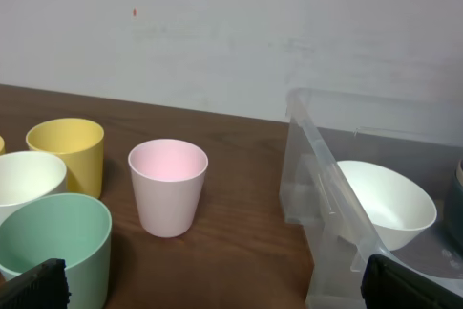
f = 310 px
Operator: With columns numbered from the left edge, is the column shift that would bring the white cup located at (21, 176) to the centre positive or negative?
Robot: positive
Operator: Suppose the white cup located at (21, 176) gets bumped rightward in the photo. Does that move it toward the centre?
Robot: yes
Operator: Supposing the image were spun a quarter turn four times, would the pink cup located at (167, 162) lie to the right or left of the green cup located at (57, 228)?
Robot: right
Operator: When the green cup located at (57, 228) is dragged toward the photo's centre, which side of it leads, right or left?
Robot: right
